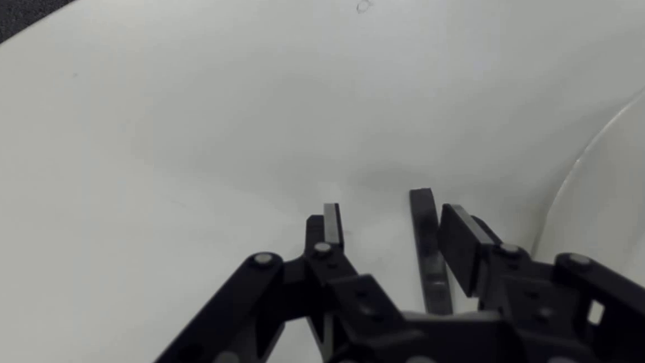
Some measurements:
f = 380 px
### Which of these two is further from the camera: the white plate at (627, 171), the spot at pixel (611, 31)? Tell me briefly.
Probably the spot at pixel (611, 31).

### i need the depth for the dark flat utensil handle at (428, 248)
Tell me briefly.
The depth is 6.8 in.

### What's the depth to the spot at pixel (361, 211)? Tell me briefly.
Around 6.9 in.

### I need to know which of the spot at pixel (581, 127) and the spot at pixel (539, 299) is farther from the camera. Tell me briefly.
the spot at pixel (581, 127)

